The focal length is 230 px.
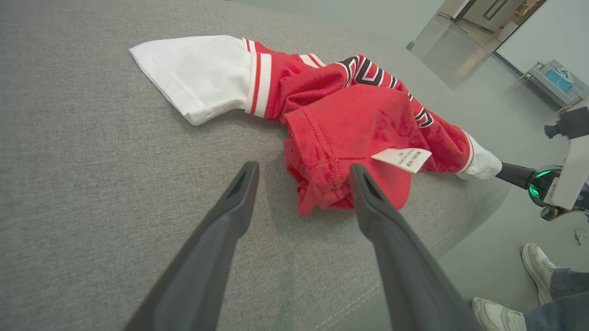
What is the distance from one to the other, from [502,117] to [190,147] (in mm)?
2507

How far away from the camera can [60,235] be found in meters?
0.119

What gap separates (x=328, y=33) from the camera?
42.8cm

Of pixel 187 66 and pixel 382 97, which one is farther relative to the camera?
pixel 187 66

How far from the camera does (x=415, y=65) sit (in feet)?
1.671

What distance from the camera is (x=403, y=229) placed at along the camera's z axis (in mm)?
69

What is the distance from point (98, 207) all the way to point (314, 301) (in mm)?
160

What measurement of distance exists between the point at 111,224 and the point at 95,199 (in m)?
0.019

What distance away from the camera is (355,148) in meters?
0.132

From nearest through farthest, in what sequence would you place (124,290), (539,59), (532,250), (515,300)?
(124,290) → (515,300) → (532,250) → (539,59)

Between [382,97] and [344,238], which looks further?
[344,238]

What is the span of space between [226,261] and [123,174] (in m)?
0.121

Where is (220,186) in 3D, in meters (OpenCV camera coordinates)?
(-0.055, 0.021, 0.169)

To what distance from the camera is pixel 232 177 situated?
0.175 meters

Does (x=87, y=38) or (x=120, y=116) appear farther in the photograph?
(x=87, y=38)

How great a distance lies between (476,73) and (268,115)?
9.531ft

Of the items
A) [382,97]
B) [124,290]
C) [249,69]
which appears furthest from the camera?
[249,69]

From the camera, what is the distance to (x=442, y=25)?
9.532 ft

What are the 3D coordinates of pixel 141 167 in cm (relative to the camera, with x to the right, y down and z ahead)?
(-10.5, 0.6, 15.3)

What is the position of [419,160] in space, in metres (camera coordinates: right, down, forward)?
(0.077, 0.001, 0.137)

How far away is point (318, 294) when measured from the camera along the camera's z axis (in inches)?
6.70

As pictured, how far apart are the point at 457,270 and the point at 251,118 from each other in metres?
0.772

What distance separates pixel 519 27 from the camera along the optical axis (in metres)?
2.641
